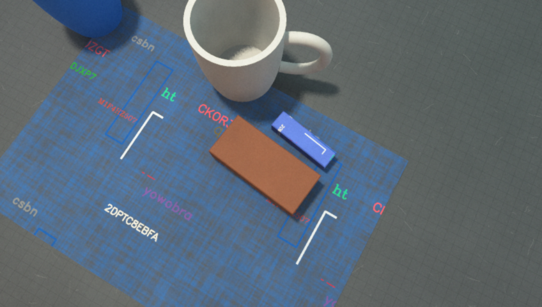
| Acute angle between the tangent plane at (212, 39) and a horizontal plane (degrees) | 84 deg |
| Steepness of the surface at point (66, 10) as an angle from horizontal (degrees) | 87 deg |
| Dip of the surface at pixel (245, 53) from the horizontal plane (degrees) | 0 deg |
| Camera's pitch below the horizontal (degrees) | 77 deg |
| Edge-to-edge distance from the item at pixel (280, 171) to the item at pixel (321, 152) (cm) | 1.0 centimetres |
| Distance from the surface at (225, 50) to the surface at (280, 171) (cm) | 13.4 centimetres |
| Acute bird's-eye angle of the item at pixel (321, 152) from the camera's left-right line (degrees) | 40 deg |
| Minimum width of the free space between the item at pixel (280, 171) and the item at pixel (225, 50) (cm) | 1.6 centimetres |
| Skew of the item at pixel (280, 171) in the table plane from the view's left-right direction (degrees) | 37 deg |
